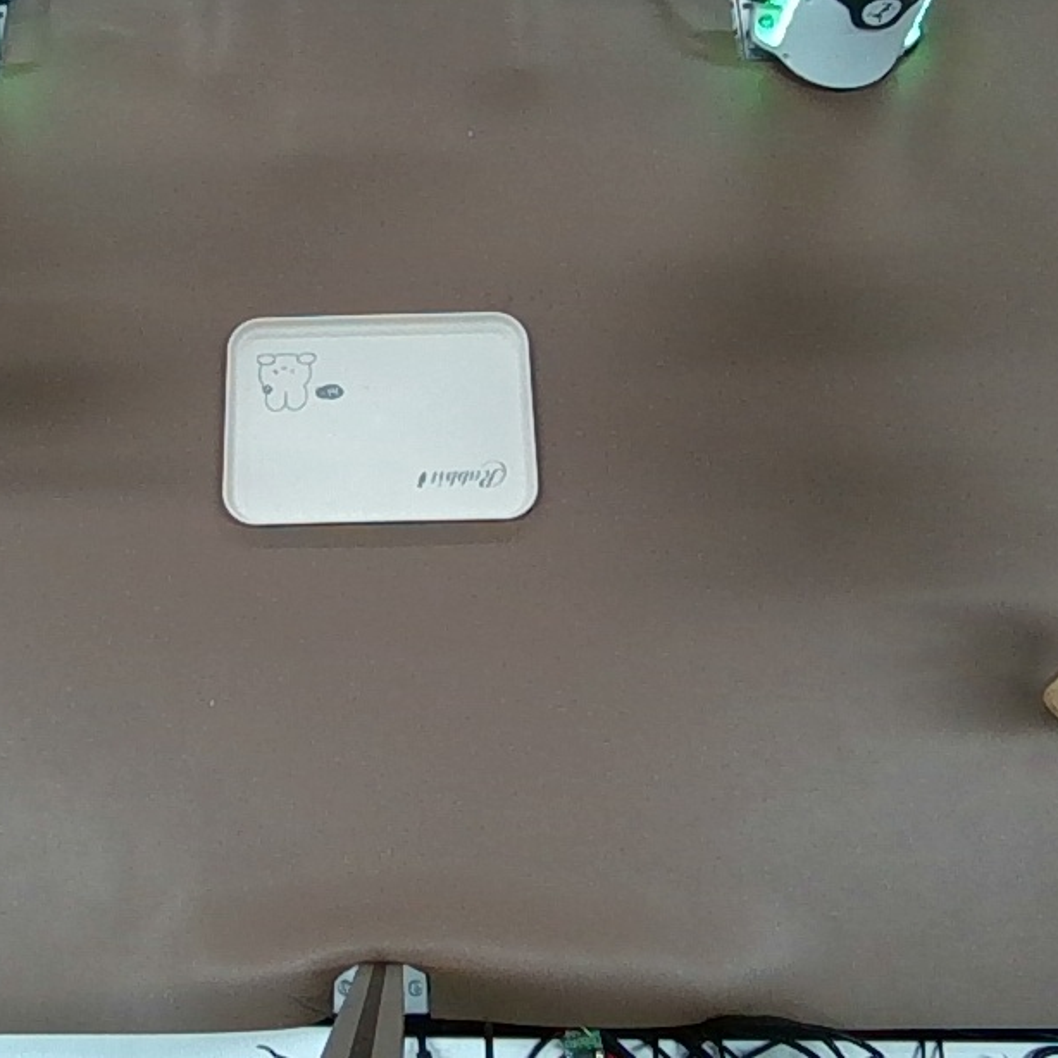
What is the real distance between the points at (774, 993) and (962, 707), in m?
0.307
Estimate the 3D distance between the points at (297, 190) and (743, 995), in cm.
87.5
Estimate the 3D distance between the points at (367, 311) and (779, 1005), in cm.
73.0
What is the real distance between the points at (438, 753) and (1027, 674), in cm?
54.3
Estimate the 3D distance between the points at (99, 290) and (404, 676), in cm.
51.2
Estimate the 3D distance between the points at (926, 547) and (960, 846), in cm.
26.9
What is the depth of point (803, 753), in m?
1.015
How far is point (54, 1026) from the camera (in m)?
0.950
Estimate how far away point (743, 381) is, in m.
1.144
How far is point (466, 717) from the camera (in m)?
1.031
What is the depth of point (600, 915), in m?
0.971
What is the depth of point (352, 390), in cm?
114.6
